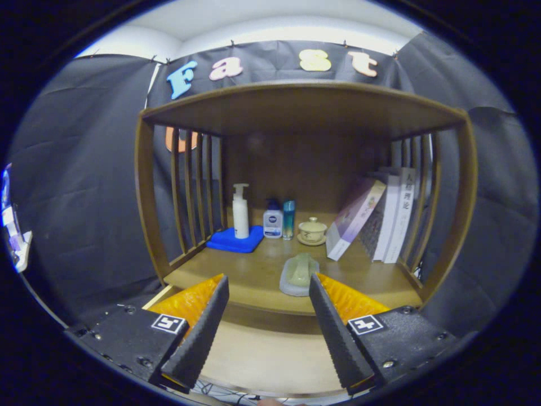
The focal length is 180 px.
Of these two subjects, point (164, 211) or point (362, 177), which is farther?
point (164, 211)

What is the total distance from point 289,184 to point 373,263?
356 millimetres

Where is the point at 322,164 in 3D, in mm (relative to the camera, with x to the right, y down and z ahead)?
(153, -132, 514)

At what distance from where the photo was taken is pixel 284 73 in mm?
714

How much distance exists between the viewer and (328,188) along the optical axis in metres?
0.53

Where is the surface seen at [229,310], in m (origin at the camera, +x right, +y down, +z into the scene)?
(-0.100, 0.295, 0.354)

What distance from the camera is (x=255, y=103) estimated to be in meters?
0.23

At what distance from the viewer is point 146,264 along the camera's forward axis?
92.2 centimetres

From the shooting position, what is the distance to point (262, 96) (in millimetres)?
203

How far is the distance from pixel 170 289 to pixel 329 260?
1.258 feet

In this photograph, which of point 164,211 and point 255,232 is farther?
point 164,211

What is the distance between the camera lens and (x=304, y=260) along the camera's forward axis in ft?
1.07

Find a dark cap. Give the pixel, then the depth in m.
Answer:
(273, 204), 0.542 m

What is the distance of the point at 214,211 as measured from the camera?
0.56 meters

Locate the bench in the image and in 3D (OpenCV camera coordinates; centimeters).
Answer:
(255, 281), at (-3.2, 18.4, 33.9)

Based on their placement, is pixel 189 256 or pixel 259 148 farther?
pixel 259 148

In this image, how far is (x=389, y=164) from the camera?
0.45 meters

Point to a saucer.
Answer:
(310, 243)

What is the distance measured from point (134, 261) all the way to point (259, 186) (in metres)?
0.99

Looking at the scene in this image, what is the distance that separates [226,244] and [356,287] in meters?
0.35
